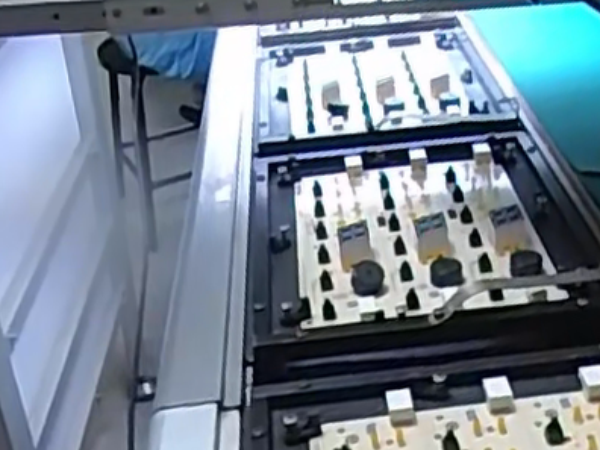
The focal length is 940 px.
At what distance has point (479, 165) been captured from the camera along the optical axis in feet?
2.501

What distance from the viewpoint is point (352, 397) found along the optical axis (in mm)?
513

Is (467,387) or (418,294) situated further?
(418,294)

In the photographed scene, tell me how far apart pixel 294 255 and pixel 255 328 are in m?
0.110

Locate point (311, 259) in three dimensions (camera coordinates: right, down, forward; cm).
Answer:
(0.8, 2.4, 65.3)

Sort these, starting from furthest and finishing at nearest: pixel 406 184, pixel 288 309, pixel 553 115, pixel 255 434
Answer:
pixel 553 115 → pixel 406 184 → pixel 288 309 → pixel 255 434

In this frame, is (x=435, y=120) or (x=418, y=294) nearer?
(x=418, y=294)

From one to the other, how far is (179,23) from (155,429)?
39.9cm

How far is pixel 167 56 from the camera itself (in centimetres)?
197.5

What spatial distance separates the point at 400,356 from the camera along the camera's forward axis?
541 mm

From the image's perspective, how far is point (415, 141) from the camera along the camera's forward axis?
2.648 feet

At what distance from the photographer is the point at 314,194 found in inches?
29.62

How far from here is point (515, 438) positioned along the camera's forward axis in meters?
0.472

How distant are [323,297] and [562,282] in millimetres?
151

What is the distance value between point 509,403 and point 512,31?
562mm

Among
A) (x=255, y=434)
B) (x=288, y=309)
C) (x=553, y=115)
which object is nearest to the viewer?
(x=255, y=434)

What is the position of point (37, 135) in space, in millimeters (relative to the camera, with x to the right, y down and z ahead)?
(-350, -120, 1289)

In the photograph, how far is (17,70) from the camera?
3.926 feet

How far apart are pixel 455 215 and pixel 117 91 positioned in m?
1.619

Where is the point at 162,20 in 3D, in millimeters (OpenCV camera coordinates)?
(-113, -170, 793)

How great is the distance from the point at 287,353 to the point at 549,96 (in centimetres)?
58.4

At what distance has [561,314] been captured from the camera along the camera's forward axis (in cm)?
55.3

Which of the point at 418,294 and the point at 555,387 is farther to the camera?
the point at 418,294
